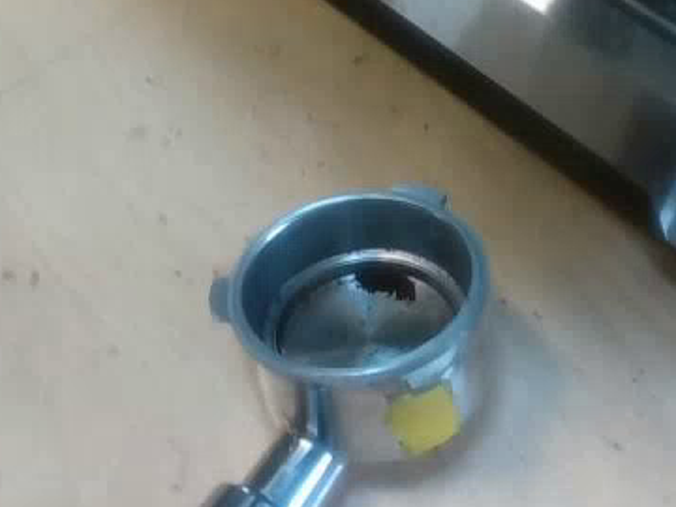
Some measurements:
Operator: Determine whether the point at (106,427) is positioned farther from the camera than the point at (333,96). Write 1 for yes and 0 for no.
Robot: 0
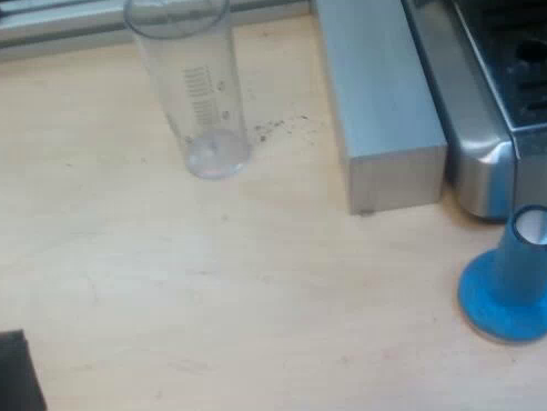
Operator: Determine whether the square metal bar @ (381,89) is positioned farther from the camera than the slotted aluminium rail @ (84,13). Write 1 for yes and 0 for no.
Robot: 0
